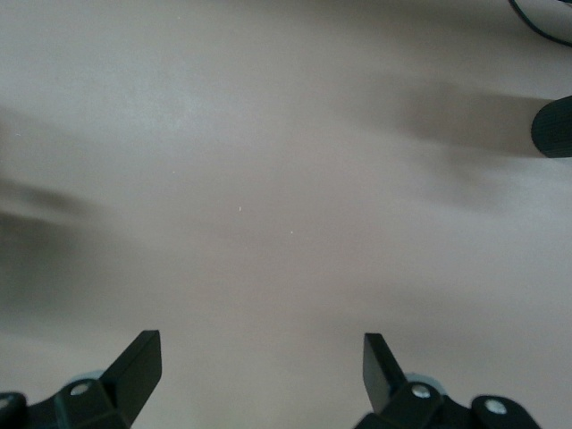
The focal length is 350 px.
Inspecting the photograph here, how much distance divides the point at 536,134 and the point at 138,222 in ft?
2.236

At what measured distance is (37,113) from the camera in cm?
59.1

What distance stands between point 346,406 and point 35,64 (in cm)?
81.4

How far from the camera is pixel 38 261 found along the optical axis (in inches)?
24.42

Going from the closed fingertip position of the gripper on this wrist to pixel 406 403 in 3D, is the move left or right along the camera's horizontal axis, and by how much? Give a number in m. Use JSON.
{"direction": "right", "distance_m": 0.045}

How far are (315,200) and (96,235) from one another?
393 millimetres

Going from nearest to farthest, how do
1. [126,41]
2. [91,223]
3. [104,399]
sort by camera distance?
[104,399] < [126,41] < [91,223]

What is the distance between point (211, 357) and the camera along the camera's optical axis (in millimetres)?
632

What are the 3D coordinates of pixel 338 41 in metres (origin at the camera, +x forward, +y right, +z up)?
(0.565, 0.082, 0.286)

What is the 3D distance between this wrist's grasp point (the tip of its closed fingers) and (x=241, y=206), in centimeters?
44.8

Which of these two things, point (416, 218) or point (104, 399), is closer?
point (104, 399)

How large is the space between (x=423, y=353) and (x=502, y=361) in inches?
5.68

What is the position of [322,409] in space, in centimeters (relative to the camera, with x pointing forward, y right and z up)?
(63.8, 6.3, -36.0)

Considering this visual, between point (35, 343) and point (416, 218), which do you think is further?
point (35, 343)

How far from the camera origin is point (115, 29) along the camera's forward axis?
57.1cm

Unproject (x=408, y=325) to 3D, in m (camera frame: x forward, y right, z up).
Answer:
(0.616, 0.216, -0.196)

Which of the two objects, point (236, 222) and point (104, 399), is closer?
point (104, 399)

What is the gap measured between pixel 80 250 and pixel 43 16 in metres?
0.399

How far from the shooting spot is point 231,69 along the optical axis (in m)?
0.574

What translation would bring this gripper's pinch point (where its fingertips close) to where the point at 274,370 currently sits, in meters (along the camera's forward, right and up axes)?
(0.468, -0.014, -0.224)

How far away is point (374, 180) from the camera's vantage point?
23.17 inches

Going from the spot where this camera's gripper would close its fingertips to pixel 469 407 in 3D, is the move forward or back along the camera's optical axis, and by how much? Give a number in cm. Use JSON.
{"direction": "back", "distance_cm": 6.2}

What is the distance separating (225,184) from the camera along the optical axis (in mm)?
596

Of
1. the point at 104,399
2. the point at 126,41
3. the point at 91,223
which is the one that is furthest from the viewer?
the point at 91,223

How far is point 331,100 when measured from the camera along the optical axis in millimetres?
576

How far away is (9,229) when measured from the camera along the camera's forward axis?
2.017ft

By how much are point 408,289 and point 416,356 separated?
127 millimetres
